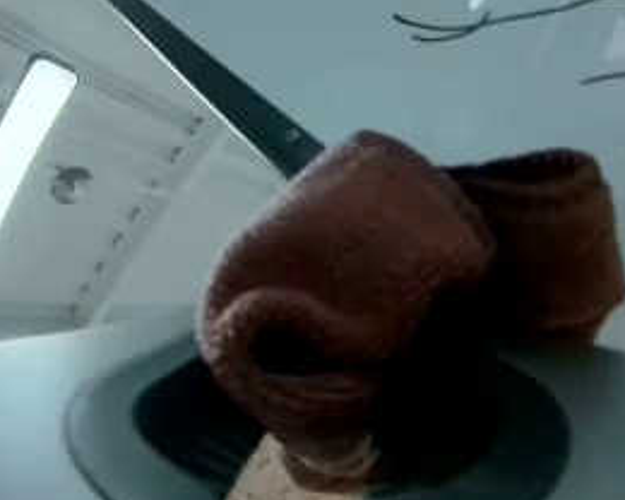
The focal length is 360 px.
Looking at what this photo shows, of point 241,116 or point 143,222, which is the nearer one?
point 241,116

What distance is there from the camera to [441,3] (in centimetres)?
11.2

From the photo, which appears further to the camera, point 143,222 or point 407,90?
point 143,222

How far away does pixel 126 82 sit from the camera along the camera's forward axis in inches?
62.24

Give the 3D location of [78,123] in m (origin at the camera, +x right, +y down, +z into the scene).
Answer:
(-1.191, -0.546, 1.577)

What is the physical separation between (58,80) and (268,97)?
1.294m

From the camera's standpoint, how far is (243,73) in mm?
153

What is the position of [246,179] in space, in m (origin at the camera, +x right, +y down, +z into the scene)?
(-0.522, -0.536, 2.822)

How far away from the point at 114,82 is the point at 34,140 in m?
0.614

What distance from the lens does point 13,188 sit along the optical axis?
118.8cm

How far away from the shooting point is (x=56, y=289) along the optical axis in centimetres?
230.6

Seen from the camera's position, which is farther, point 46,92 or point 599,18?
point 46,92

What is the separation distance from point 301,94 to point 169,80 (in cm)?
195.0

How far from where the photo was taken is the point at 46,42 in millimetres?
1175

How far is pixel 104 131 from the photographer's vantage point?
1708 millimetres

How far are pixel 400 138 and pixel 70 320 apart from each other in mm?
3041

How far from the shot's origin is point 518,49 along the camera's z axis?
10.1 centimetres

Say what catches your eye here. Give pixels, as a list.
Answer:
- rust-brown cloth (373, 277)
